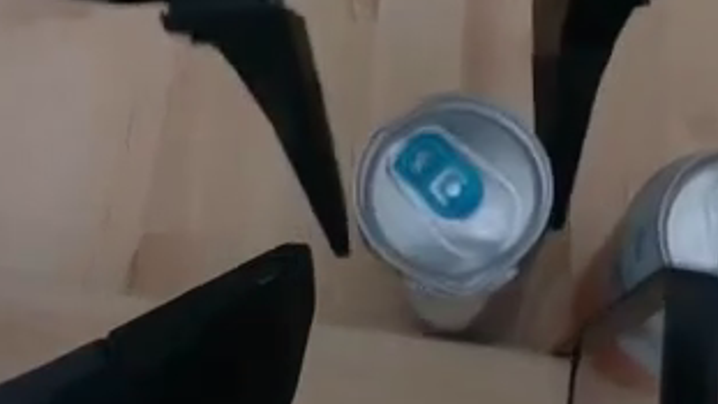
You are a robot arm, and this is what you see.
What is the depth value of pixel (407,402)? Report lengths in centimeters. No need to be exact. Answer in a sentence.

The depth of pixel (407,402) is 27 cm.

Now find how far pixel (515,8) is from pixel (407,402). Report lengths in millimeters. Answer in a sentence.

Measured point to point, pixel (407,402) and pixel (515,8) are 198 mm apart.

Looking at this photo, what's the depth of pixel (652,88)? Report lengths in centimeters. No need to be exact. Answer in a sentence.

From the lens, pixel (652,88) is about 33 cm away.

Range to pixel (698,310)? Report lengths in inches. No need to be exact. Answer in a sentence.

Looking through the camera, pixel (698,310) is about 5 in away.

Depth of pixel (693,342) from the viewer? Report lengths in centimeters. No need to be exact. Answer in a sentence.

Pixel (693,342) sits 13 cm from the camera.

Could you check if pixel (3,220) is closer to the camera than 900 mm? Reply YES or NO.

YES

